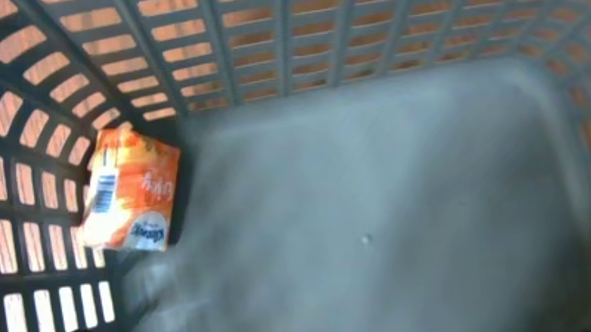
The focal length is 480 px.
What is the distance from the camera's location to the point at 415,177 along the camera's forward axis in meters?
0.36

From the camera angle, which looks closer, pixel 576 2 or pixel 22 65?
pixel 22 65

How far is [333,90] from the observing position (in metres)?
0.37

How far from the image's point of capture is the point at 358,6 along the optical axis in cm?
26.6

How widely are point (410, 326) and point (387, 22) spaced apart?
0.21m

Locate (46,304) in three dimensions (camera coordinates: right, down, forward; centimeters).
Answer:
(-13.0, 7.3, 25.6)

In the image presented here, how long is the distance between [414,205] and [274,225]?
106 mm

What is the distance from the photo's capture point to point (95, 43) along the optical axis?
254 mm

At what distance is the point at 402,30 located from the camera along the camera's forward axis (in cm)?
30.2

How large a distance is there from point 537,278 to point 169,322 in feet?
0.89

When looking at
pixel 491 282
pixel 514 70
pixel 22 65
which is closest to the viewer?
pixel 22 65

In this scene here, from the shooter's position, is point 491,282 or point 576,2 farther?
point 491,282

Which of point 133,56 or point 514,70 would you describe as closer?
point 133,56

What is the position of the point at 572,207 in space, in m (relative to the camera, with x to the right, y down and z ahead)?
(0.216, 0.032, 0.355)

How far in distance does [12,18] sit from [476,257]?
0.32m

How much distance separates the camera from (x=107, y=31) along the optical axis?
24.6 cm

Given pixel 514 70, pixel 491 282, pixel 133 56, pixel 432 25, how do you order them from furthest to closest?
pixel 514 70 → pixel 491 282 → pixel 432 25 → pixel 133 56

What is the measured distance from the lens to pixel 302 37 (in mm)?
286

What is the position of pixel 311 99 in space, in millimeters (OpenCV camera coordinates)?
(13, -50, 367)

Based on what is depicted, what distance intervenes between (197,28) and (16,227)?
136 millimetres

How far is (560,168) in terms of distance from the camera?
0.36 metres

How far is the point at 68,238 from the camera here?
29.5 centimetres

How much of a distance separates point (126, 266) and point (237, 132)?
0.12m
